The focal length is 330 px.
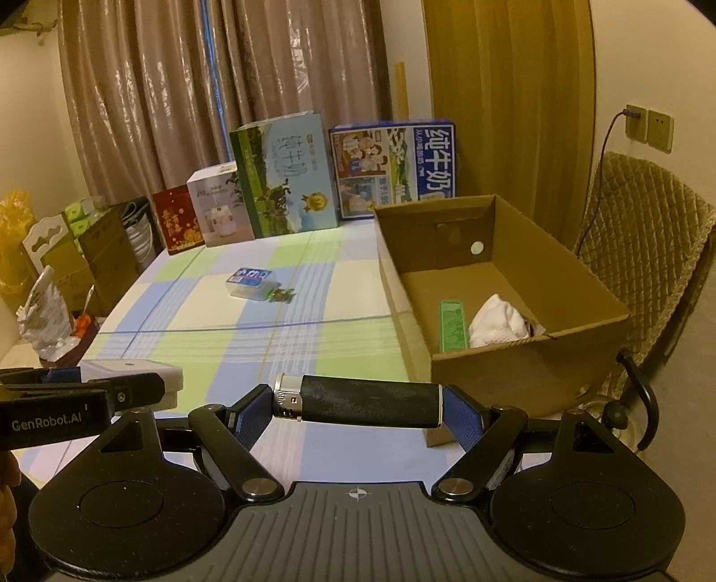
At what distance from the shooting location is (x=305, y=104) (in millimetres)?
1316

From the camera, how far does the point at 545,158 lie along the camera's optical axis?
0.751 metres

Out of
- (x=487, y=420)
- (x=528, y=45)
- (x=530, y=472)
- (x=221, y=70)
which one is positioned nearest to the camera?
(x=530, y=472)

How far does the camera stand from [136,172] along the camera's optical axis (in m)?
1.434

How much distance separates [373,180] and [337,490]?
739 mm

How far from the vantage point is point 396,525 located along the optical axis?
4.8cm

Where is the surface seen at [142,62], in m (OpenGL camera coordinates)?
(-1.092, 1.256, -1.077)

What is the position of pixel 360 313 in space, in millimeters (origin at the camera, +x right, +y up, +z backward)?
(4, -5, -505)

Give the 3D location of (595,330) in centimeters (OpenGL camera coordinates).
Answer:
(20.9, -1.8, -24.0)

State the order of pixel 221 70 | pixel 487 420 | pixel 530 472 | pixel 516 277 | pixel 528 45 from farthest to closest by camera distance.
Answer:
1. pixel 221 70
2. pixel 528 45
3. pixel 516 277
4. pixel 487 420
5. pixel 530 472

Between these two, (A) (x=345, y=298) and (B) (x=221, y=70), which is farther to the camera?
(B) (x=221, y=70)

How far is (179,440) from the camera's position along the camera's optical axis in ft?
0.254

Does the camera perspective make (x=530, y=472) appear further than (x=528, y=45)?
No

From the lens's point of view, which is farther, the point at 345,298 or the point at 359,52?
the point at 359,52

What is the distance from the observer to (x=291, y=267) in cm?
63.7

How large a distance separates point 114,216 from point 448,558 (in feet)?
5.532

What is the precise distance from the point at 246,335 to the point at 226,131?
1.333 meters

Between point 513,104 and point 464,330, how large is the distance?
0.681m

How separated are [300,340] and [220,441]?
0.401 meters

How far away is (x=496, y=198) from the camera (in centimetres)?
49.7

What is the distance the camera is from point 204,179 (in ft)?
2.172

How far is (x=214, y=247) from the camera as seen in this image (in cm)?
76.2

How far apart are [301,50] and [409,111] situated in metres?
0.674
